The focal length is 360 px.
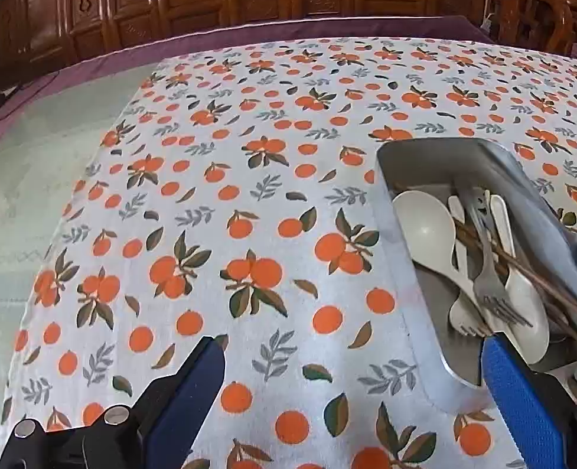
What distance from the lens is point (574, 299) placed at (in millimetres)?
185

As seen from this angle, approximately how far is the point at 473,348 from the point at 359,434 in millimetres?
96

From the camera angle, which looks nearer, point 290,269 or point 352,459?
point 352,459

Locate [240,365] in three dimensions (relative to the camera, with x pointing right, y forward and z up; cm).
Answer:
(-3.4, 23.0, -8.6)

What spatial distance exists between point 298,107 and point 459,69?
0.954 ft

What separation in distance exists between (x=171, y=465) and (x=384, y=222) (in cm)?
22.1

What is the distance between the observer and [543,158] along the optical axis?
1.115ft

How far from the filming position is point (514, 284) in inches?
8.44

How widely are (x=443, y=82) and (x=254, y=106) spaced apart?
0.278m

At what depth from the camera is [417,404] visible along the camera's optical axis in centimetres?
19.6

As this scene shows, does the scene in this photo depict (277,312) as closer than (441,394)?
No

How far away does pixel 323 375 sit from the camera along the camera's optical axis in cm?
21.7

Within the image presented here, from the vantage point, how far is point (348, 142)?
0.379 m

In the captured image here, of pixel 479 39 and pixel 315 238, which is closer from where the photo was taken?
pixel 315 238

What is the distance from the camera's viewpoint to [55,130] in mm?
519

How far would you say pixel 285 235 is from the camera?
30.1cm

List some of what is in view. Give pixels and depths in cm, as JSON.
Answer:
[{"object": "metal fork", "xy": [491, 283], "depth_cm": 22.0}, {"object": "orange-print tablecloth", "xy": [261, 253], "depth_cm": 29.2}, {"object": "metal tray", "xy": [417, 159], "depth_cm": 29.7}]

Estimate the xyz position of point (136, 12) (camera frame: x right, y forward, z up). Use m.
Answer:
(-0.620, 1.113, 0.832)
